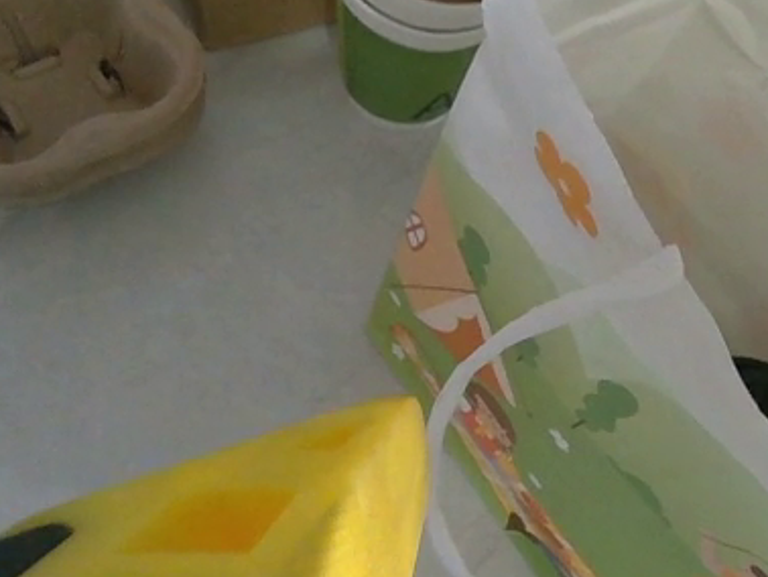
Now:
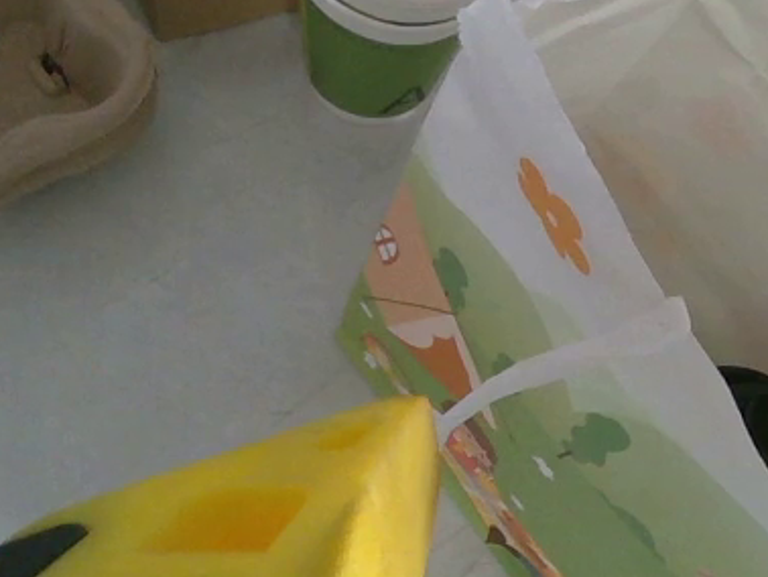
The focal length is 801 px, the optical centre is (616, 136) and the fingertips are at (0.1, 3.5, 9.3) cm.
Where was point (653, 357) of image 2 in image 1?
[654, 311]
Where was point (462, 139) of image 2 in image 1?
[484, 117]
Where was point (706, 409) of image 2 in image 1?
[707, 367]
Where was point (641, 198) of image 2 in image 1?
[658, 198]
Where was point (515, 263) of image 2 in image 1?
[531, 233]
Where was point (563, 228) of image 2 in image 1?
[574, 194]
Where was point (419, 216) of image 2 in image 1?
[445, 198]
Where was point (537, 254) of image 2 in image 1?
[551, 223]
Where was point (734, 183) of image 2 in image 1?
[744, 182]
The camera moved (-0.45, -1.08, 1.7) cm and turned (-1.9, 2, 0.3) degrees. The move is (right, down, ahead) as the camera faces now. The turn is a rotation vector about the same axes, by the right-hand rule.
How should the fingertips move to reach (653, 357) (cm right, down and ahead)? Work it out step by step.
In image 1: (654, 311)
Lens distortion: small
Corrected for the turn = (654, 311) rotated by (1.9, -2, -0.3) degrees = (627, 283)
Shift in y = 283 − 357 = -74 px
Pixels from centre = 283 − 136 = 147 px
Depth = (focal length × move down − pixels from centre × move ahead) ÷ shift = (801 × (-1.08) − 147 × 1.7) ÷ (-74) = (-865.08 − 249.9) ÷ (-74) = -1114.98 ÷ (-74) = 15.1 cm
Right of the camera = (x − centre x) × depth ÷ focal length = (653 − 616) × 15.1 ÷ 801 = 0.7 cm
Down from the camera = (y − centre y) × depth ÷ focal length = (357 − 136) × 15.1 ÷ 801 = 4.2 cm
Offset = (right, down, depth) − fingertips = (0.7, 4.2, 15.1) − (0.1, 3.5, 9.3) = (0.6, 0.7, 5.8) cm
Between the fingers? no
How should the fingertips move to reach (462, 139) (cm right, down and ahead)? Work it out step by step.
In image 1: (484, 117)
Lens distortion: small
Corrected for the turn = (484, 117) rotated by (1.9, -2, -0.3) degrees = (455, 91)
Shift in y = 91 − 139 = -48 px
Pixels from centre = 91 − 136 = -45 px
Depth = (focal length × move down − pixels from centre × move ahead) ÷ shift = (801 × (-1.08) − (-45) × 1.7) ÷ (-48) = (-865.08 − (-76.5)) ÷ (-48) = -788.58 ÷ (-48) = 16.4 cm
Right of the camera = (x − centre x) × depth ÷ focal length = (462 − 616) × 16.4 ÷ 801 = -3.2 cm
Down from the camera = (y − centre y) × depth ÷ focal length = (139 − 136) × 16.4 ÷ 801 = 0.1 cm
Offset = (right, down, depth) − fingertips = (-3.2, 0.1, 16.4) − (0.1, 3.5, 9.3) = (-3.3, -3.4, 7.1) cm
Between the fingers? no
